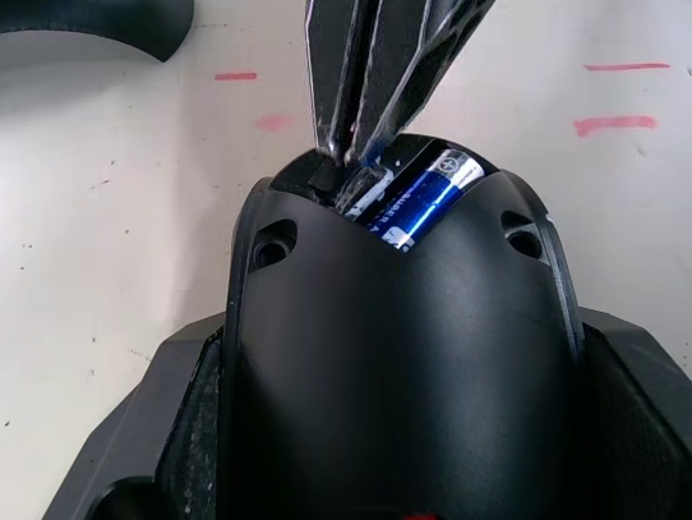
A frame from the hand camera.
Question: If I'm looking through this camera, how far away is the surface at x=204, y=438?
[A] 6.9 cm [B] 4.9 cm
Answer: [A]

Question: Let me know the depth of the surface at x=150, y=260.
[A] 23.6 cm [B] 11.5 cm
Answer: [B]

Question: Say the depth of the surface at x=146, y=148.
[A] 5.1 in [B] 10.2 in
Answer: [A]

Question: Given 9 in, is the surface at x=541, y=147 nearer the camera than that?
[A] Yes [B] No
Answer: [A]

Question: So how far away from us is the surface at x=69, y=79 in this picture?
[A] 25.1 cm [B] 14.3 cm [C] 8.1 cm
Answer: [B]

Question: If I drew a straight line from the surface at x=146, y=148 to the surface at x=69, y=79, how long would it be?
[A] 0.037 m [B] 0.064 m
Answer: [A]

